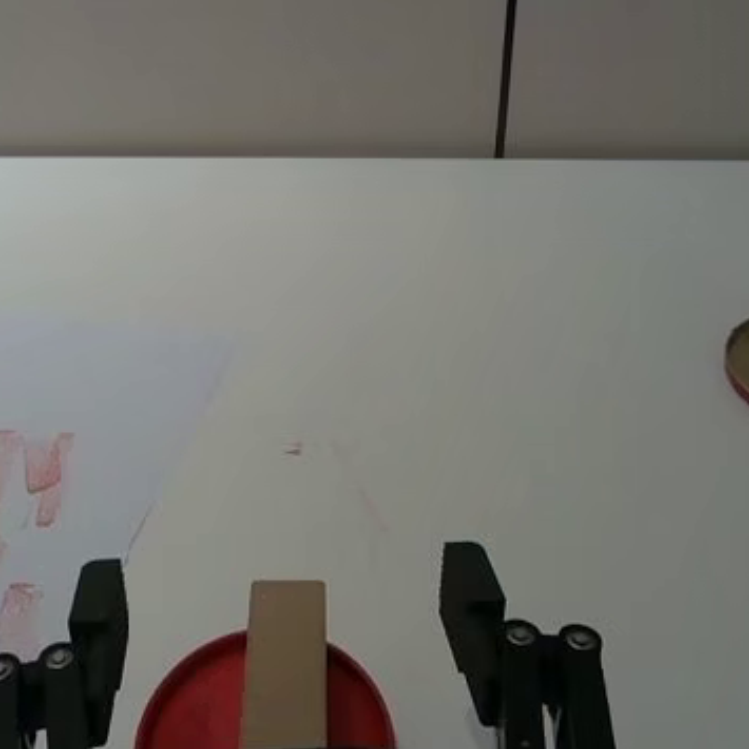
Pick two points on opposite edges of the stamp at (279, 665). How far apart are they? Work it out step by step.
Real size ≈ 1.4 cm
Edges: (245, 665), (325, 665)
Apparent size = 325 - 245 = 80 px
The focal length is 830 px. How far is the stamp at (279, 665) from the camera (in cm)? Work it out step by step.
Distance from the camera = focal length * real size / apparent size = 830 * 1.4 / 80 = 14.5 cm
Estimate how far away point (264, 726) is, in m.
0.14
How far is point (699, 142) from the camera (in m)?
0.41
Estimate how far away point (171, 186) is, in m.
0.44
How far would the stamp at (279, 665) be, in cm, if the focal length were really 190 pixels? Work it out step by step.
Distance from the camera = focal length * real size / apparent size = 190 * 1.4 / 80 = 3.3 cm
